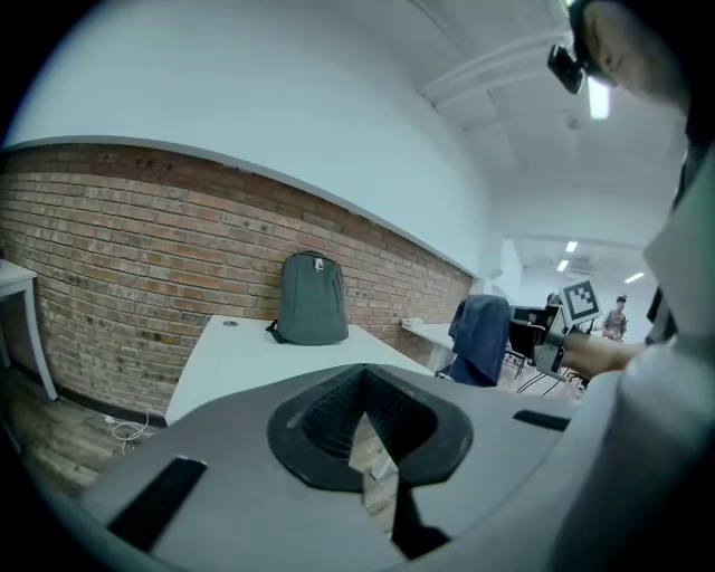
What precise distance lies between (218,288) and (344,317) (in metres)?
0.59

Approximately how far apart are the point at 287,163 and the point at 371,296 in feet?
2.90

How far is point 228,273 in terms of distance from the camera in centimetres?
64.1

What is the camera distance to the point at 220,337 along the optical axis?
0.47 metres

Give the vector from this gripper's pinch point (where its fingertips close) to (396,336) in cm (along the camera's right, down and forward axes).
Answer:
(28.7, 38.3, 121.8)

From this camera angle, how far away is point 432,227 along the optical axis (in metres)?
1.18

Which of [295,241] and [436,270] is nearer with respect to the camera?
[295,241]

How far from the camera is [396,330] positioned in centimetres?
131.1

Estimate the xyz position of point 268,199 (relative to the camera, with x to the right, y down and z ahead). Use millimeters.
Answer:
(-430, -399, 688)

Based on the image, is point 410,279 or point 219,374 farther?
point 410,279

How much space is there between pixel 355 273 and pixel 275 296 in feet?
1.58

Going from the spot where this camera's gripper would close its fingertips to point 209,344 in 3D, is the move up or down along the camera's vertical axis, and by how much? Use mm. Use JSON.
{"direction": "down", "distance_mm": 140}

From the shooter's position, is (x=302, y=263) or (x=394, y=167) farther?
(x=394, y=167)

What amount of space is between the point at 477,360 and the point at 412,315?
120.9cm

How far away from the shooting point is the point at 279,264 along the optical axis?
770 mm

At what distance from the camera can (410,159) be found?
959 millimetres

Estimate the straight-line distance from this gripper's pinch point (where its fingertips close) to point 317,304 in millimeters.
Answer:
557

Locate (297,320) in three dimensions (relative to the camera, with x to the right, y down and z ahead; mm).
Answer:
(-226, 132, 582)

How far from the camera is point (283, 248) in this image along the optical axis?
0.77 metres

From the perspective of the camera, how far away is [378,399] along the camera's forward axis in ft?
0.29

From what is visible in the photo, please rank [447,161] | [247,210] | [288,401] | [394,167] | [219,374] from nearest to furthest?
[288,401]
[219,374]
[247,210]
[394,167]
[447,161]

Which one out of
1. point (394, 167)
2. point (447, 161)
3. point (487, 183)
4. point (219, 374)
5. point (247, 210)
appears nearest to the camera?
point (219, 374)

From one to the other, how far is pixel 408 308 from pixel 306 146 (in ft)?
4.21

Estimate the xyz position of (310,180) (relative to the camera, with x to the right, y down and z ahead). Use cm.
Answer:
(-21.9, -45.3, 65.2)

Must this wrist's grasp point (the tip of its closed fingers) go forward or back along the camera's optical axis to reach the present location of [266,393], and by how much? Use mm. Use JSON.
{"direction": "back", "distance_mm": 44}

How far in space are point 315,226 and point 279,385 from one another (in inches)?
34.02

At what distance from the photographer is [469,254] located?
1.65 m
